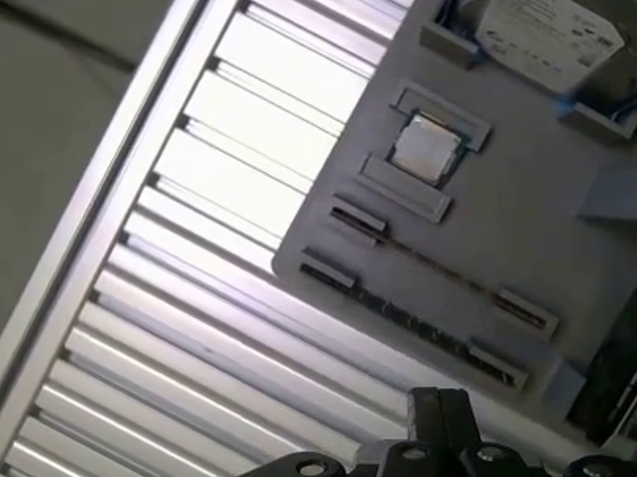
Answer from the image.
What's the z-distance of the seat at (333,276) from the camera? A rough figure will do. Seat not visible.
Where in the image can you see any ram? (433,264)
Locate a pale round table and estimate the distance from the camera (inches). No pale round table visible.
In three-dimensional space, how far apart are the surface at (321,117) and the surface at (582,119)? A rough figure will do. About 6 inches.
